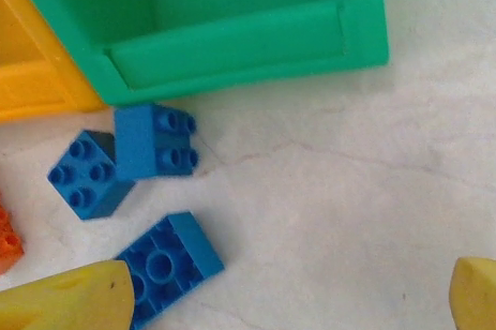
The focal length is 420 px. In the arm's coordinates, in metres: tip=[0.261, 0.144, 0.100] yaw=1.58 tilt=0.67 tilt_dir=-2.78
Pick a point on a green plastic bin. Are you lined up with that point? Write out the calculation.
Green plastic bin: at (161, 19)
Where the gripper would land if lowered straight down: (346, 238)
Offset right in the picture ≈ -0.087 m
Offset up in the picture ≈ 0.106 m
Picture right, in the arm's axes = (cos(yaw), sin(yaw)) = (cos(1.58), sin(1.58)) = (-0.009, 1.000)
Picture up, in the arm's axes = (-sin(yaw), cos(yaw)) = (-1.000, -0.009)
Move = offset right × picture right + offset up × picture up = -0.087 × (-0.009, 1.000) + 0.106 × (-1.000, -0.009) = (-0.105, -0.088) m
Goal = tip + move = (0.261, 0.144) + (-0.105, -0.088) = (0.156, 0.056) m
Distance to move = √((-0.105)² + (-0.088)²) = 0.137 m
Lined up (within 0.02 m)? 0.137 ≥ 0.02, so no
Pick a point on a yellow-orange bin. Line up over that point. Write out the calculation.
Yellow-orange bin: at (11, 72)
Where the gripper would land if lowered straight down: (346, 238)
Offset right in the picture ≈ -0.135 m
Offset up in the picture ≈ 0.072 m
Picture right, in the arm's axes = (cos(yaw), sin(yaw)) = (cos(1.58), sin(1.58)) = (-0.009, 1.000)
Picture up, in the arm's axes = (-sin(yaw), cos(yaw)) = (-1.000, -0.009)
Move = offset right × picture right + offset up × picture up = -0.135 × (-0.009, 1.000) + 0.072 × (-1.000, -0.009) = (-0.071, -0.136) m
Goal = tip + move = (0.261, 0.144) + (-0.071, -0.136) = (0.190, 0.008) m
Distance to move = √((-0.071)² + (-0.136)²) = 0.153 m
Already lined up (within 0.02 m)? 0.153 ≥ 0.02, so no
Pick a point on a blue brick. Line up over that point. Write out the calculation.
Blue brick: at (85, 175)
Where the gripper would land if lowered straight down: (346, 238)
Offset right in the picture ≈ -0.118 m
Offset up in the picture ≈ 0.029 m
Picture right, in the arm's axes = (cos(yaw), sin(yaw)) = (cos(1.58), sin(1.58)) = (-0.009, 1.000)
Picture up, in the arm's axes = (-sin(yaw), cos(yaw)) = (-1.000, -0.009)
Move = offset right × picture right + offset up × picture up = -0.118 × (-0.009, 1.000) + 0.029 × (-1.000, -0.009) = (-0.028, -0.118) m
Goal = tip + move = (0.261, 0.144) + (-0.028, -0.118) = (0.233, 0.026) m
Distance to move = √((-0.028)² + (-0.118)²) = 0.121 m
Already lined up (within 0.02 m)? 0.121 ≥ 0.02, so no
